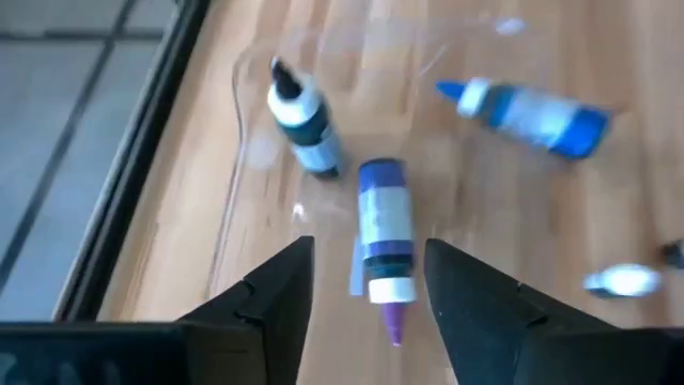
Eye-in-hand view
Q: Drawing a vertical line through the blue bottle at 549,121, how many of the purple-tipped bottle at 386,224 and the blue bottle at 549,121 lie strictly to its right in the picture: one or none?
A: none
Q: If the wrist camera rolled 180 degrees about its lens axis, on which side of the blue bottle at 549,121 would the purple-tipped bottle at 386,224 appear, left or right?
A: right
